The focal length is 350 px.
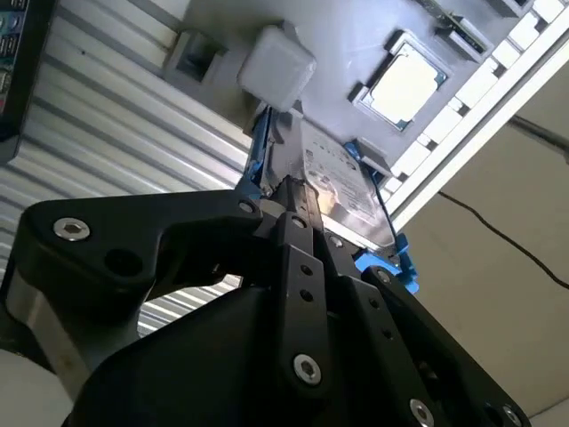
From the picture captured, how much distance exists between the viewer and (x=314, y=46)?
0.278 meters

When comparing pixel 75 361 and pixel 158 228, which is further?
pixel 158 228

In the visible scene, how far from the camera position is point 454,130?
1.057 feet

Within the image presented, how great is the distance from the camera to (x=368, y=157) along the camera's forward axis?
0.294m

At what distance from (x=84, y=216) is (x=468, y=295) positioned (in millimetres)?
1855

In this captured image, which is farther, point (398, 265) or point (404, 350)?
point (398, 265)

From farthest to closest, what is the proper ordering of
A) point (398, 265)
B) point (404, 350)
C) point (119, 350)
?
1. point (398, 265)
2. point (404, 350)
3. point (119, 350)

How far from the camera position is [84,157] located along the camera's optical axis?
13.32 inches

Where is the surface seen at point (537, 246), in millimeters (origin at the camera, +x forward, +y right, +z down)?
(1466, 1071, 148)

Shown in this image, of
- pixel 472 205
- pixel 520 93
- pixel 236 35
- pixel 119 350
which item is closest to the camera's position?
pixel 119 350

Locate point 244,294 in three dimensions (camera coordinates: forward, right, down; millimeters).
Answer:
(87, -9, 20)

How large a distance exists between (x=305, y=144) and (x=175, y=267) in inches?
6.89

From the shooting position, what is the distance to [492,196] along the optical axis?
4.374 ft

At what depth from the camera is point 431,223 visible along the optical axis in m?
1.403

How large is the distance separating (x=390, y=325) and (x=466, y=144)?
0.970ft

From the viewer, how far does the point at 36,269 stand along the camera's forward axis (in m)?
0.067

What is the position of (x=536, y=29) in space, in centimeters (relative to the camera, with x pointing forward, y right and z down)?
(27.8, 20.2, -14.5)

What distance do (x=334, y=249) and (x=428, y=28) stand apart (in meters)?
0.235

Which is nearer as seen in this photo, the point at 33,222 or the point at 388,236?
the point at 33,222

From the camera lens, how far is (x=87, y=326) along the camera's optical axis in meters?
0.068

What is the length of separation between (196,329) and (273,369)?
18 millimetres

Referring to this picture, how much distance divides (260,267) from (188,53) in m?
0.223

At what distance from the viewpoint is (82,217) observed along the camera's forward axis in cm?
7.5
